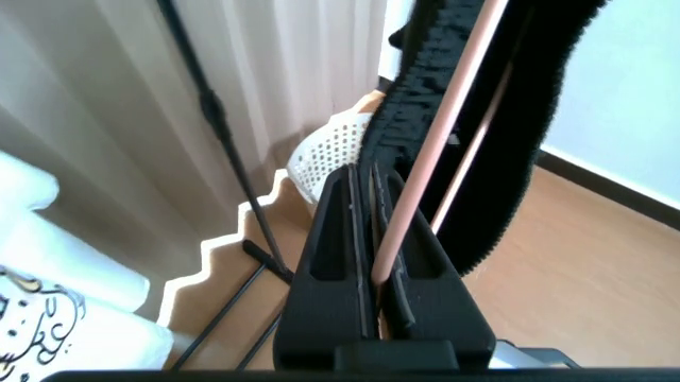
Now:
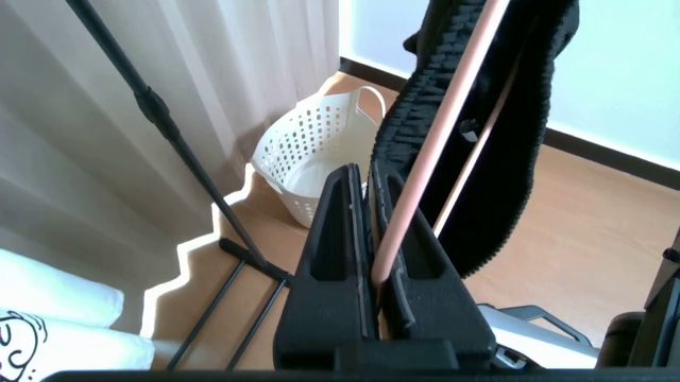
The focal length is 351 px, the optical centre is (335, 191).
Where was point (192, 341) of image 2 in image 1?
[205, 338]
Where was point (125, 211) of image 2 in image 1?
[162, 203]
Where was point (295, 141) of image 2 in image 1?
[328, 154]
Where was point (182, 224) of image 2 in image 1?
[210, 221]
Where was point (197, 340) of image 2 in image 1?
[210, 337]
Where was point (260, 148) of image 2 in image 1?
[295, 156]
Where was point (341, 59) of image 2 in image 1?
[380, 78]
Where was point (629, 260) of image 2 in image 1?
[661, 315]
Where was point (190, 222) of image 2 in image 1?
[218, 220]
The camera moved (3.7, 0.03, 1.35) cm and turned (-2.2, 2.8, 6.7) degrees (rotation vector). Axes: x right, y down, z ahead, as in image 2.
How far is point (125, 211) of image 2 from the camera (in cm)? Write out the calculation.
Match in image 1: (162, 203)
Lens distortion: small
Corrected for the turn = (162, 203) rotated by (2.2, -2.8, -6.7) degrees = (142, 211)
Shift in x = 142 − 125 = 17 px
Pixels from centre = 142 − 335 = -193 px
Depth = (focal length × move right − pixels from centre × move ahead) ÷ shift = (351 × 3.7 − (-193) × 1.35) ÷ 17 = (1298.7 − (-260.55)) ÷ 17 = 1559.25 ÷ 17 = 91.7 cm
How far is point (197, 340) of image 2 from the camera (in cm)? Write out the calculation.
Match in image 1: (210, 337)
Lens distortion: small
Corrected for the turn = (210, 337) rotated by (2.2, -2.8, -6.7) degrees = (210, 338)
Shift in x = 210 − 197 = 13 px
Pixels from centre = 210 − 335 = -125 px
Depth = (focal length × move right − pixels from centre × move ahead) ÷ shift = (351 × 3.7 − (-125) × 1.35) ÷ 13 = (1298.7 − (-168.75)) ÷ 13 = 1467.45 ÷ 13 = 112.9 cm
